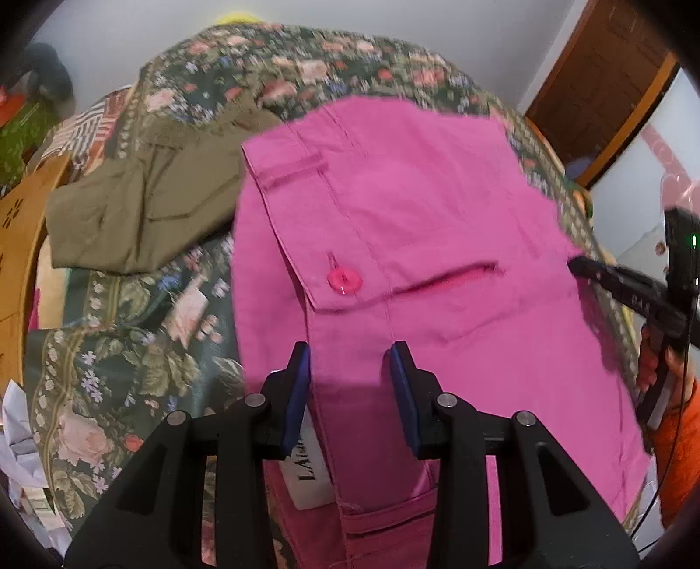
| the surface at column 248, row 363 z-depth (cm) | 11.2 |
| shallower of the surface at column 326, row 81 and the surface at column 284, row 438 | surface at column 284, row 438 |
| farther one between the surface at column 466, row 70 and the surface at column 193, row 174 | surface at column 466, row 70 |
| closer: the surface at column 513, row 107 or the surface at column 383, row 187 | surface at column 383, row 187 |
| the surface at column 326, row 81 ↔ the surface at column 466, row 70 distance (cm) | 162.8 |
